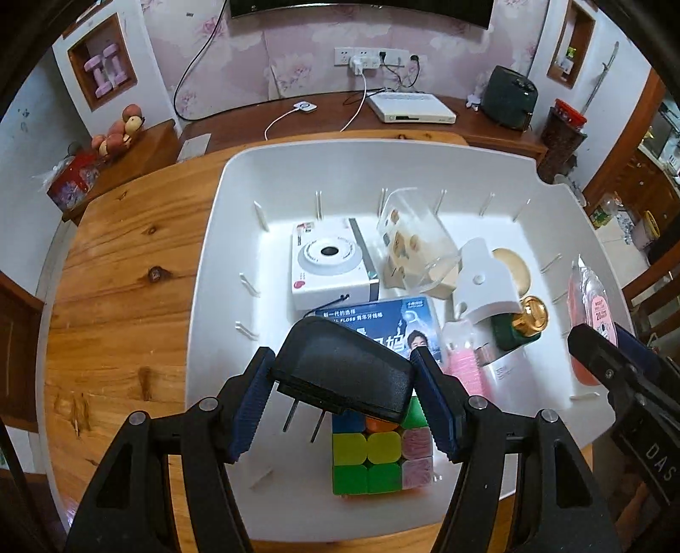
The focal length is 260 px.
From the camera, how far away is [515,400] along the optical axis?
0.15m

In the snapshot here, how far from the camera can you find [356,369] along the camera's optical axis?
96 millimetres

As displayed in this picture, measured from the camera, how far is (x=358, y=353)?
0.10 meters

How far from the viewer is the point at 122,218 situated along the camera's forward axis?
26.1cm

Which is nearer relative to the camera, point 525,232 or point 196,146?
point 525,232

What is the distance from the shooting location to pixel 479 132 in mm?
848

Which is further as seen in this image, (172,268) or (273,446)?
(172,268)

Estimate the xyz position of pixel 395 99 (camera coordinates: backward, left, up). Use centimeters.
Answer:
(-85.4, -22.1, 75.4)

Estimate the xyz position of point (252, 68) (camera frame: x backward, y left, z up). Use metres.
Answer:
(-0.758, 0.366, 0.895)

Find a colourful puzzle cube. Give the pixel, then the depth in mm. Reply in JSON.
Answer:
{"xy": [378, 455], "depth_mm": 113}

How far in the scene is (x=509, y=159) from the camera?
18.7 centimetres

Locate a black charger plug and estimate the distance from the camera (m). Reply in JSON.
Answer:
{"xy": [344, 370], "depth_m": 0.095}

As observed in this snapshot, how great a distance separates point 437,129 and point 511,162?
31.97 inches

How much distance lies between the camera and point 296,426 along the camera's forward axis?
16.6 cm

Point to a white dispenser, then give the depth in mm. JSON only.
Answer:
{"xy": [487, 280], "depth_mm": 182}

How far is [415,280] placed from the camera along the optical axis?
0.578ft

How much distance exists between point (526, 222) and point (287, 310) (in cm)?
27.4

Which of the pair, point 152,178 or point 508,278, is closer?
point 508,278

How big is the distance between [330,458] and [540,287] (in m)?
0.26

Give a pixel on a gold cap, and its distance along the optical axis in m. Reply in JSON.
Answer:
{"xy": [521, 327], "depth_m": 0.167}

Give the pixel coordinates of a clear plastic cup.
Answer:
(415, 238)

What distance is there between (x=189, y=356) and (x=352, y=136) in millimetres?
331

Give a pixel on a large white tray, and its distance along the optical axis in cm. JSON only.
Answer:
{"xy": [238, 178], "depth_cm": 17.5}
